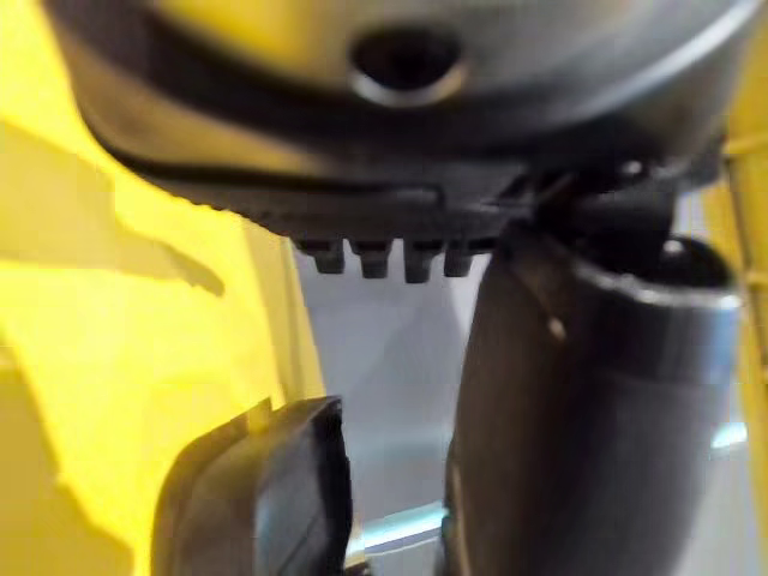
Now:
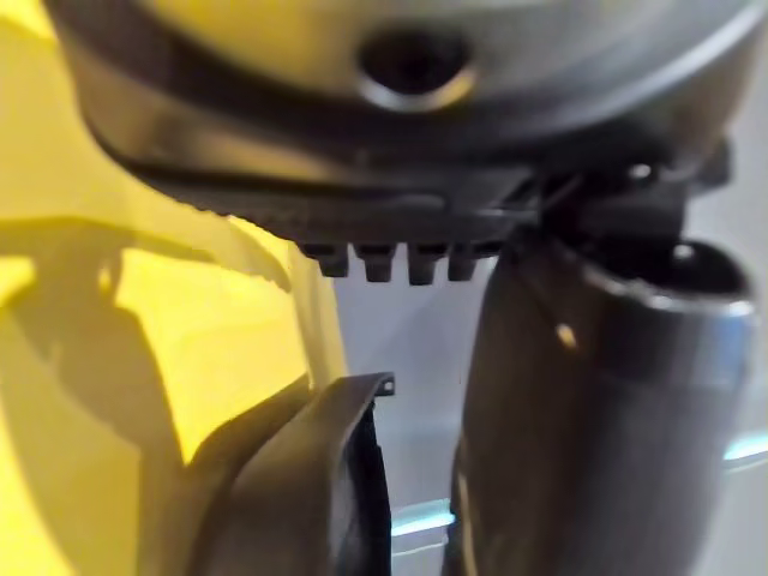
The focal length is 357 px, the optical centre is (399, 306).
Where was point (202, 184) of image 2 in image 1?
on the gripper
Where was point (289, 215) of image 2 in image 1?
on the gripper
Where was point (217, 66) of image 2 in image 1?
on the gripper
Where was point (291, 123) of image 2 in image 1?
on the gripper
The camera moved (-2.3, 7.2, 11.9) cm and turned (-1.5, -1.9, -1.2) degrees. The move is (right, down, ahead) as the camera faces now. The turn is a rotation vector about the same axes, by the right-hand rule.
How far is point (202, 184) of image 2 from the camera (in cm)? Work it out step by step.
Same point in image 1: it moves with the camera, so can't triangulate
Depth by eye ≈ 5.5 cm
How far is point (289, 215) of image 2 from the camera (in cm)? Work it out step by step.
Same point in image 1: it moves with the camera, so can't triangulate
Depth by eye ≈ 6.6 cm
